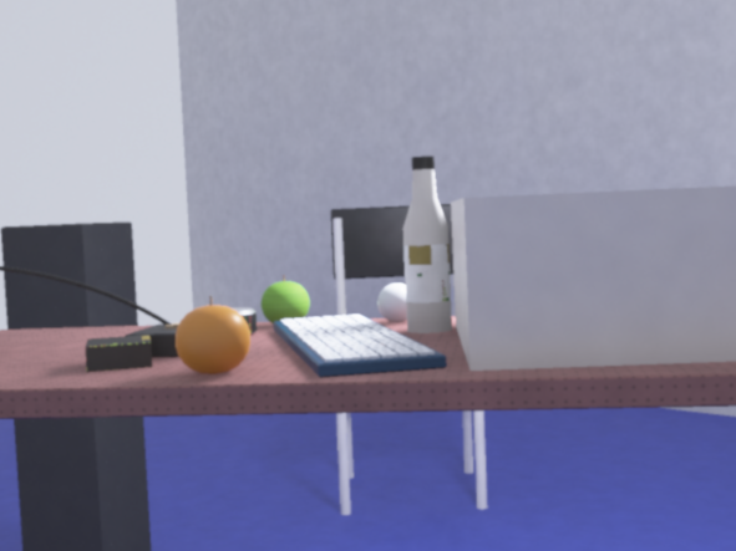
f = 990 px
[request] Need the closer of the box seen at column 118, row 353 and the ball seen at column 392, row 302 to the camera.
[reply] The box.
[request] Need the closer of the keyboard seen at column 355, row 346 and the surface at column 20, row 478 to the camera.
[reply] The keyboard seen at column 355, row 346.
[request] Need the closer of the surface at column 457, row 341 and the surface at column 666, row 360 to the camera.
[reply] The surface at column 666, row 360.
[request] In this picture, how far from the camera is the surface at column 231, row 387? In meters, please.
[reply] 0.951 metres.
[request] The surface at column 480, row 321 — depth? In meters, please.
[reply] 0.967 metres.
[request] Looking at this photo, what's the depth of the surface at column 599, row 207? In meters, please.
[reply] 0.954 metres.
